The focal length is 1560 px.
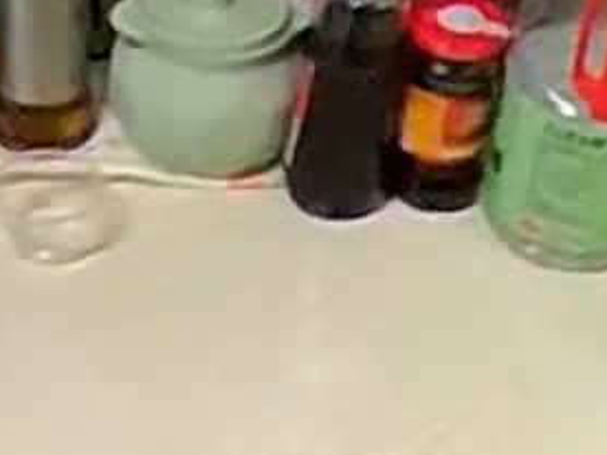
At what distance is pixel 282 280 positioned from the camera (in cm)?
101.5

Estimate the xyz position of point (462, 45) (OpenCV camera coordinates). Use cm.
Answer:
(9.7, -11.1, 95.1)

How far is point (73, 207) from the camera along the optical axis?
968mm

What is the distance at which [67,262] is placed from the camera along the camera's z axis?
96.3 cm

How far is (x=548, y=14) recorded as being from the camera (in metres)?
0.94

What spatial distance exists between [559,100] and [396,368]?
0.678ft

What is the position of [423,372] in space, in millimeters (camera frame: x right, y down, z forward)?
(78, 95, 1012)

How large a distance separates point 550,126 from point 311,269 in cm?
19.1

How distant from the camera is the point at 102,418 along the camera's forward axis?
3.224 feet

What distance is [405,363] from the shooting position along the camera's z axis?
3.326 feet

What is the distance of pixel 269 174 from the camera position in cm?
104.1

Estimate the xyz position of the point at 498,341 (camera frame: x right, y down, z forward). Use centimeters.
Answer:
(12.3, 7.2, 97.8)

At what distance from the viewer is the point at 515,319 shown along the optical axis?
977 millimetres

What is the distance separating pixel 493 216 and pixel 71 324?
0.904 feet

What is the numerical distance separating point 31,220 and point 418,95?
0.25 meters

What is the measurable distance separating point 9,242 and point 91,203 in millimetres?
61

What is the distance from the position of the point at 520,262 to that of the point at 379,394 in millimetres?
126

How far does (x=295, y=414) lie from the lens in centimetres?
97.4
